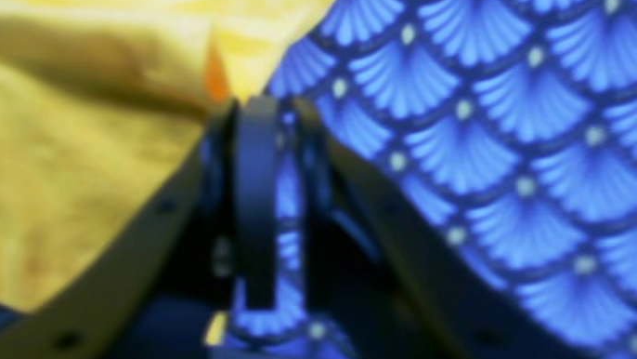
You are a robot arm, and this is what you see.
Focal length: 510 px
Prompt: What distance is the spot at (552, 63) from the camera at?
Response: The depth is 159 millimetres.

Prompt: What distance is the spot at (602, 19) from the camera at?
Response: The depth is 157 millimetres.

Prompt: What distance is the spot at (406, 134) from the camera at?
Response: The depth is 162 millimetres.

